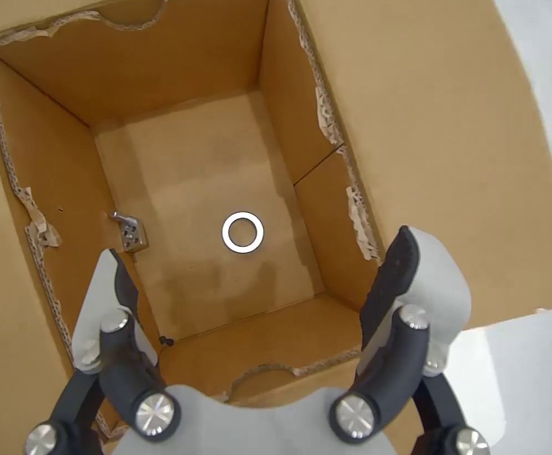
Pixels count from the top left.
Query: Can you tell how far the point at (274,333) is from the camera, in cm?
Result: It's roughly 26.7 cm from the lens.
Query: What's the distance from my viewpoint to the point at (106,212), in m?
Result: Depth: 0.284 m.
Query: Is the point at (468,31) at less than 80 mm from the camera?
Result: no
